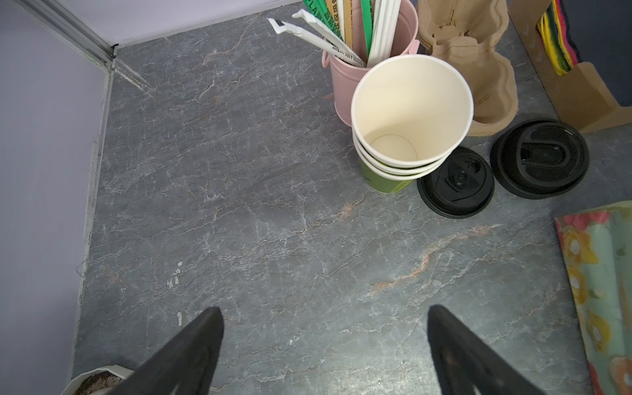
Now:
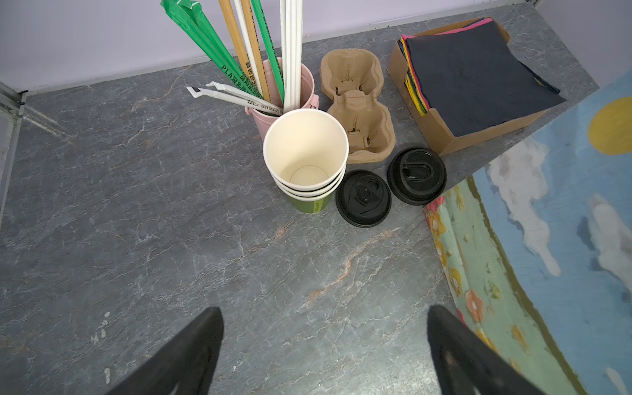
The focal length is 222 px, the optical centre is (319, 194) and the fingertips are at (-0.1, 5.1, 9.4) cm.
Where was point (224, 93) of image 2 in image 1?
[308, 32]
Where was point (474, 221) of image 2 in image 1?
out of view
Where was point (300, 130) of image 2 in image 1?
[399, 84]
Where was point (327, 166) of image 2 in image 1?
[422, 137]
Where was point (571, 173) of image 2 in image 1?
out of view
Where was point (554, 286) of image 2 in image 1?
out of view
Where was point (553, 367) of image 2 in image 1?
out of view
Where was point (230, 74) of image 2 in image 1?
[314, 9]
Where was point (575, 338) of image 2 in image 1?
out of view
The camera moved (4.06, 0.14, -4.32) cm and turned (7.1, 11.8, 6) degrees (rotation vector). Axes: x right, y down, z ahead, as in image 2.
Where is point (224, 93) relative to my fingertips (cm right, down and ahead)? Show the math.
Same point in image 1: (308, 32)
Lens distortion: small
Corrected for the turn = (308, 32) rotated by (-7.1, -11.8, -6) degrees = (249, 70)
Shift in x = 249 - 224 = 25 px
Pixels from centre = 249 - 319 = -70 px
Depth = (focal length * move right - pixels from centre * move ahead) / shift = (222 * 4.06 - (-70) * (-4.32)) / 25 = (901.32 - 302.4) / 25 = 598.92 / 25 = 24.0 cm
Right of the camera: about -10.4 cm
Down from the camera: about -10.2 cm
Offset = (right, down, depth) - fingertips = (-10.4, -10.2, 24.0) - (-0.1, 5.1, 9.4) = (-10.3, -15.3, 14.6) cm
Between the fingers? no
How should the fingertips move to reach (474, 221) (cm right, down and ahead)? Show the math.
Same point in image 1: out of view, so can't triangulate
Estimated depth: about 25.1 cm
Right of the camera: about 17.5 cm
Down from the camera: about 2.8 cm
Offset = (right, down, depth) - fingertips = (17.5, 2.8, 25.1) - (-0.1, 5.1, 9.4) = (17.6, -2.3, 15.7) cm
Between the fingers? no
